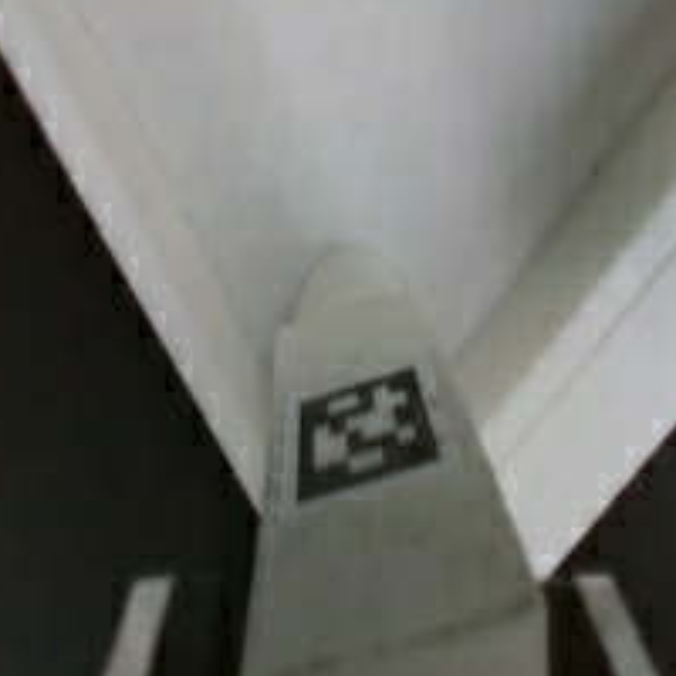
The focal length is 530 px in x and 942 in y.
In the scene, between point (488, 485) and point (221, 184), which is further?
point (221, 184)

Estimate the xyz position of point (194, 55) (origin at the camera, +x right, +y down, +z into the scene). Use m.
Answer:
(-0.034, -0.038, 0.128)

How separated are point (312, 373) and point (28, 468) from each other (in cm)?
9.6

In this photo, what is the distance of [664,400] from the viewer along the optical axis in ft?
0.396

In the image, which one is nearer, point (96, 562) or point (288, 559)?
point (288, 559)

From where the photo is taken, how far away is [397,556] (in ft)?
0.206

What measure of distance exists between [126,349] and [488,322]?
0.096 m

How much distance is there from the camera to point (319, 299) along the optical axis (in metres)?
0.127

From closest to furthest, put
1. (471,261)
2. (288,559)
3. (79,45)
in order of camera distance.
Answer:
(288,559)
(79,45)
(471,261)

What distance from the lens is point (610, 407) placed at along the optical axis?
12.0cm

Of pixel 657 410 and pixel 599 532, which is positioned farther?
pixel 599 532

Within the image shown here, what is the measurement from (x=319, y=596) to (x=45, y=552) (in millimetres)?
123

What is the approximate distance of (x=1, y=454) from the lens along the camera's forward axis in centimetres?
14.6

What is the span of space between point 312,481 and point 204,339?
48 mm

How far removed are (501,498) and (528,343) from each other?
0.064 meters

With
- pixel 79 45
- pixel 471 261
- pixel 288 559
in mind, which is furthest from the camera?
pixel 471 261

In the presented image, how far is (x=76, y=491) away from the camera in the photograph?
14.9 centimetres

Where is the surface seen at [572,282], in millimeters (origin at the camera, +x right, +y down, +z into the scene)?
(53, -7, 122)

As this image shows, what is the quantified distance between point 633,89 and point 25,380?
0.532ft

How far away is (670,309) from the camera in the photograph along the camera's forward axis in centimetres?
11.7

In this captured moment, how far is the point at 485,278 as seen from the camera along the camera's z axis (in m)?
0.141

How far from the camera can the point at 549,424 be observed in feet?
0.396

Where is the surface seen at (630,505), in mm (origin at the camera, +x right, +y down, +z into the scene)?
(85, 27, 156)
